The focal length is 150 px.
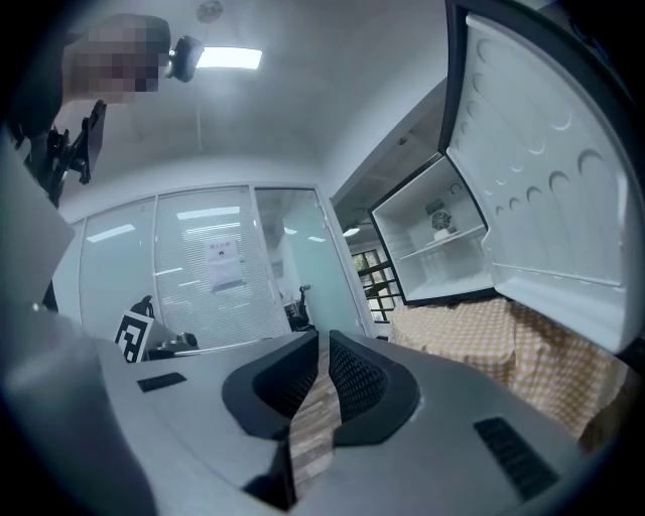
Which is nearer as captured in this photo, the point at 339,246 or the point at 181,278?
the point at 181,278

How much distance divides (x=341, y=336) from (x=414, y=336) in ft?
1.374

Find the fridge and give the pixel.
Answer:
[433,241]

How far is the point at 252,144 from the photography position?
1852 millimetres

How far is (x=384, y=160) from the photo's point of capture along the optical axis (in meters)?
2.685

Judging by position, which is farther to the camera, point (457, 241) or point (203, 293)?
point (203, 293)

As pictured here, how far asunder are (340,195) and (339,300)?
1542 millimetres

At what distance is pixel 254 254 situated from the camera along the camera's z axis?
1.502 metres

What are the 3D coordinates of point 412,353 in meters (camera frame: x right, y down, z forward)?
(0.050, 0.052, 0.070)

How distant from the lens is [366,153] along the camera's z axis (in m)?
1.529

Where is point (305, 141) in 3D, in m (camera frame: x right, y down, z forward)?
(-0.308, -2.136, 2.370)

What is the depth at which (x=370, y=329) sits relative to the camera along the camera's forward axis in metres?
1.832

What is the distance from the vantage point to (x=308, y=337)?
94mm

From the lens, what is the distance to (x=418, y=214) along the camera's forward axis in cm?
65.5

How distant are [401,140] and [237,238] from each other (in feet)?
10.252

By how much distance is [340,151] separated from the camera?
1.877 meters

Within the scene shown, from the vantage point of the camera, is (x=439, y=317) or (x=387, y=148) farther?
(x=387, y=148)

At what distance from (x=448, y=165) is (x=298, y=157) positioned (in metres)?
2.370
